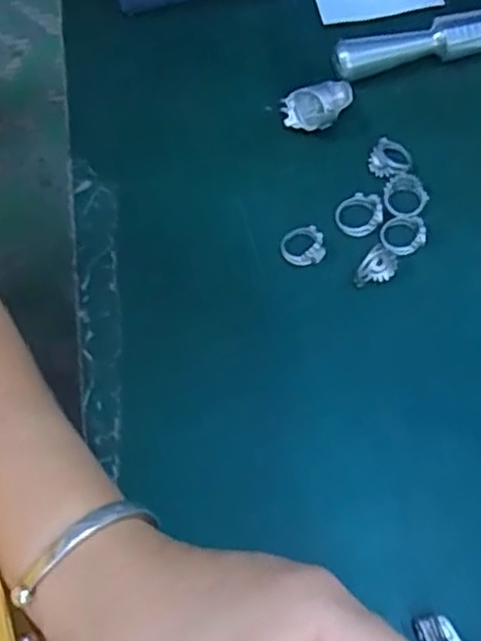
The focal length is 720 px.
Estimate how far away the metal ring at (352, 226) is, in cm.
36.0
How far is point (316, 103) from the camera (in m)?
0.37
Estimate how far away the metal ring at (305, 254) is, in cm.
35.7
